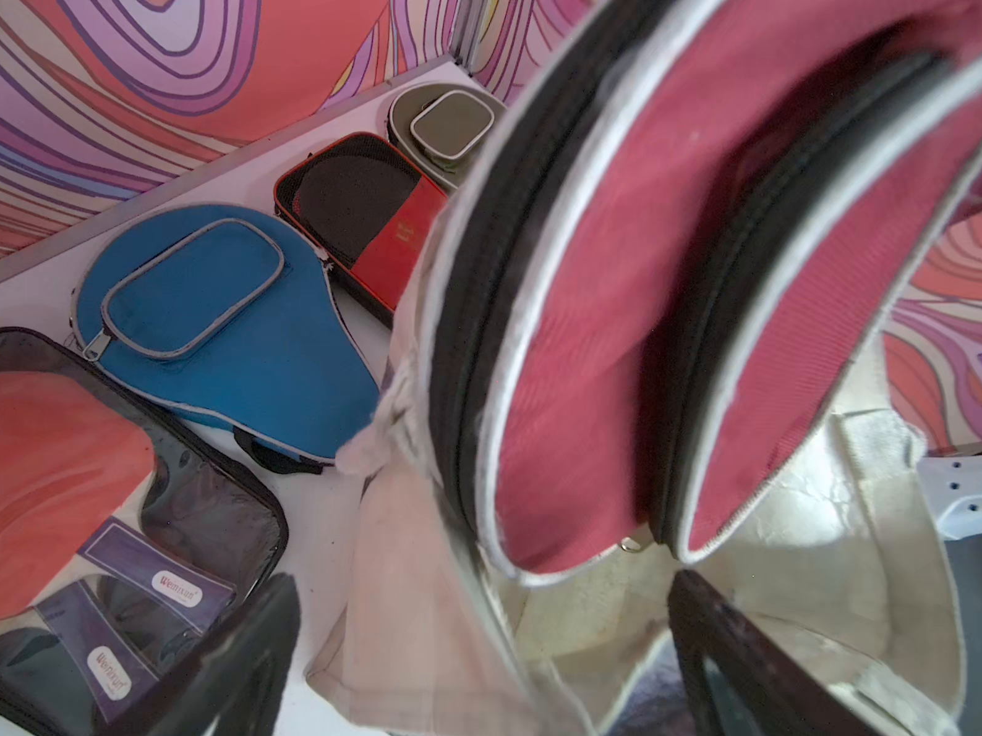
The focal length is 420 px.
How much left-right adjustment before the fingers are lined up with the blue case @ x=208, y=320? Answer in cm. left 24.0 centimeters
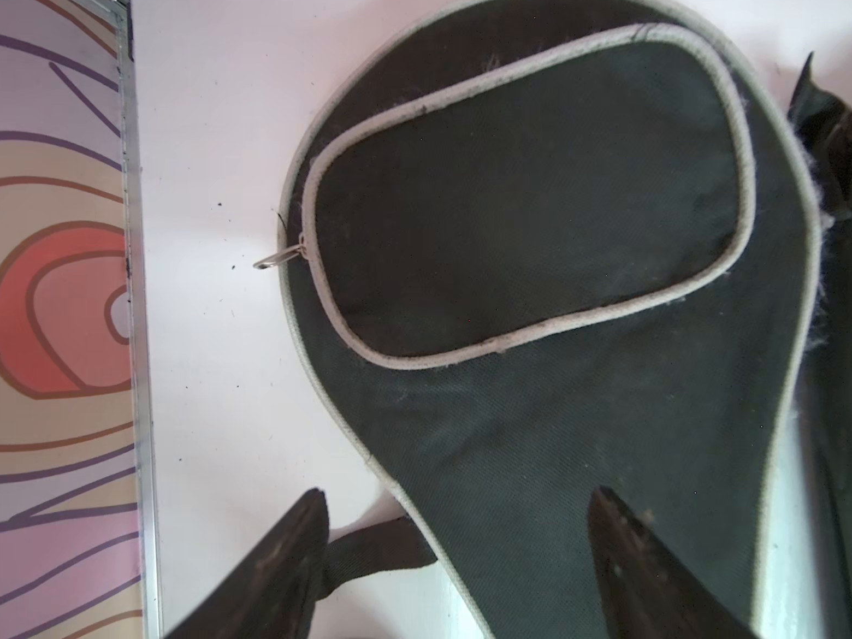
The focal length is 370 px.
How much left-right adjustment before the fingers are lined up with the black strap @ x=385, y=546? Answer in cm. left 3.5 centimeters
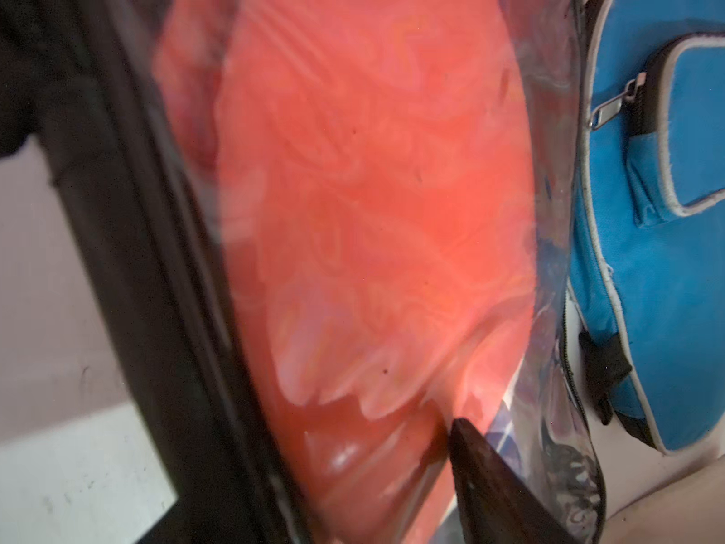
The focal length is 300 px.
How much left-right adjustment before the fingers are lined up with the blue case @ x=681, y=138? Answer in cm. right 17.6 centimeters
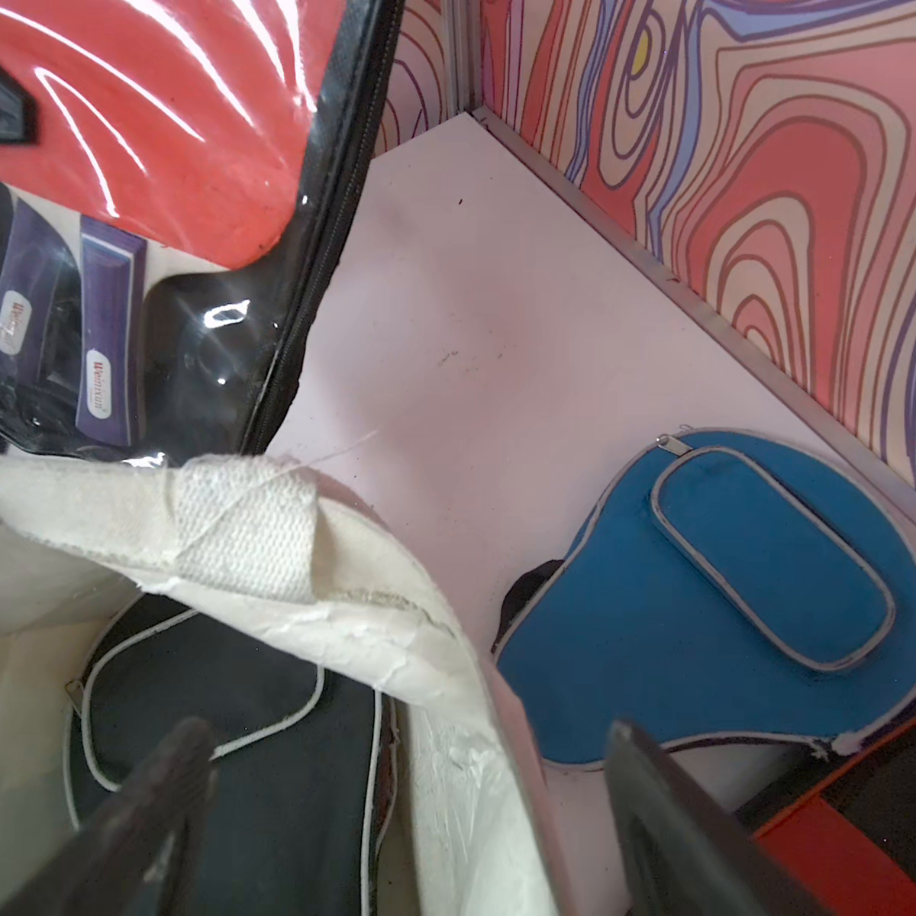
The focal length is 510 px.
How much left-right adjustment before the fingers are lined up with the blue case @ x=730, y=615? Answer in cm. right 21.3 centimeters
